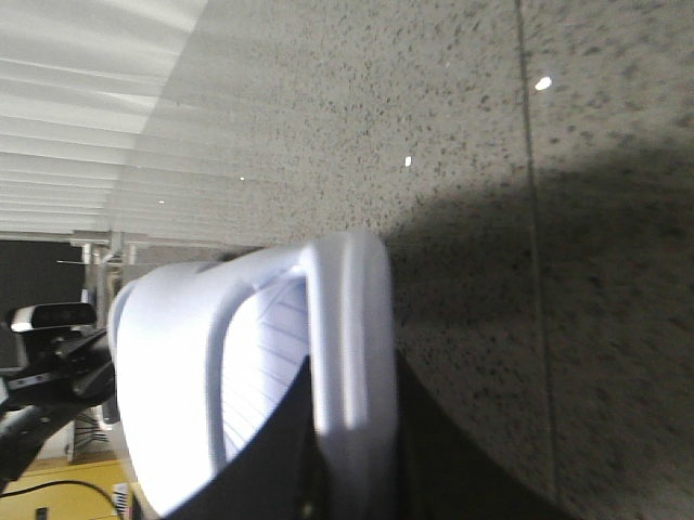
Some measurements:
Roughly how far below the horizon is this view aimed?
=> About 30 degrees
